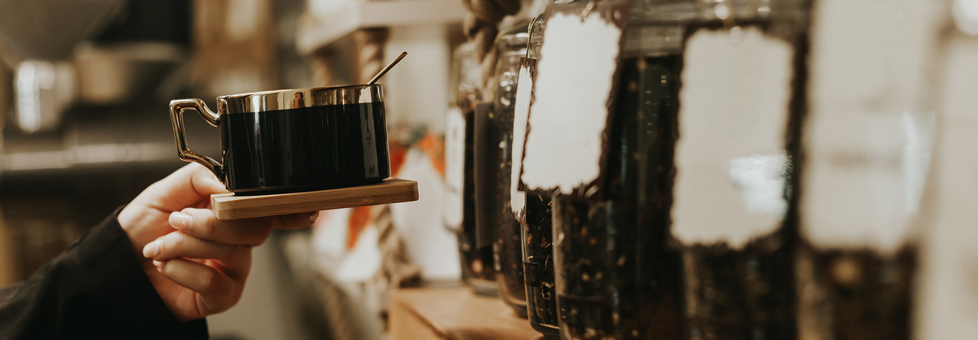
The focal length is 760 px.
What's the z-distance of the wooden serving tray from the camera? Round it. The wooden serving tray sits about 44 cm away.
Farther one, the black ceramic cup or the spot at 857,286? Probably the black ceramic cup.
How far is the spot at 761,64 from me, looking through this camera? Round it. Roughly 29 cm from the viewpoint.
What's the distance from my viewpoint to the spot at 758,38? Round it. Depth: 29 cm.
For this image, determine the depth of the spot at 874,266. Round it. It's about 27 cm away.
